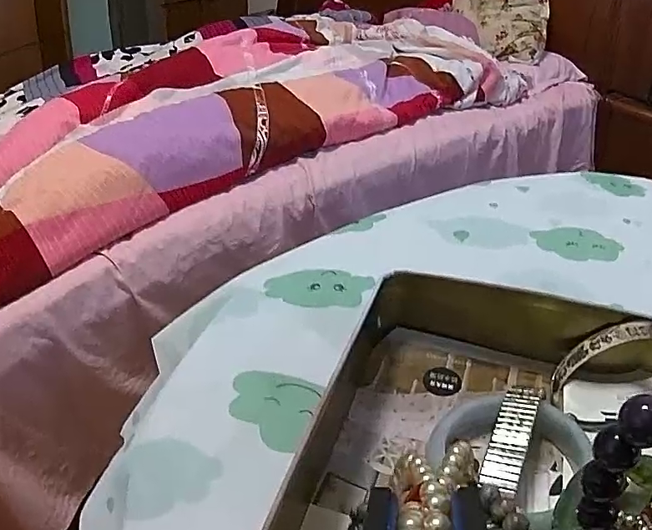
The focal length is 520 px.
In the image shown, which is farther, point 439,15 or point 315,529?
point 439,15

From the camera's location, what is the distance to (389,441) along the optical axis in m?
0.213

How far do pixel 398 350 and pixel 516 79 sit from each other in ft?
4.261

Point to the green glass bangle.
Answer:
(629, 522)

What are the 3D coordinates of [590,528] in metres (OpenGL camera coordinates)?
(0.073, -0.072, -0.116)

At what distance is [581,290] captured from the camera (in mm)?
302

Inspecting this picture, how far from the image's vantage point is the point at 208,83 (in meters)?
1.074

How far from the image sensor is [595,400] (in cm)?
22.4

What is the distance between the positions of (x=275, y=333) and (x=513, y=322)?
0.125m

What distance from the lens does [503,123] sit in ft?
3.983

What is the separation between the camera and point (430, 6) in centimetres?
180.4

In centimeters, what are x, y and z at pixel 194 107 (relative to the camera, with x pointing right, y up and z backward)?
(-24.1, 28.9, -88.1)

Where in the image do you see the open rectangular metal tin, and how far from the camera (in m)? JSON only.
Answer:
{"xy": [363, 330], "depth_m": 0.220}

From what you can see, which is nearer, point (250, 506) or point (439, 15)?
point (250, 506)

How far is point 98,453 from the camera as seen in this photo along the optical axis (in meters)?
0.713

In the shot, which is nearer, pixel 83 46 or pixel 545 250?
pixel 545 250

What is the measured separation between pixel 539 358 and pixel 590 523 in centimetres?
14.0

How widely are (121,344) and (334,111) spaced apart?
601mm

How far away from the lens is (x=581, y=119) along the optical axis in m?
1.416
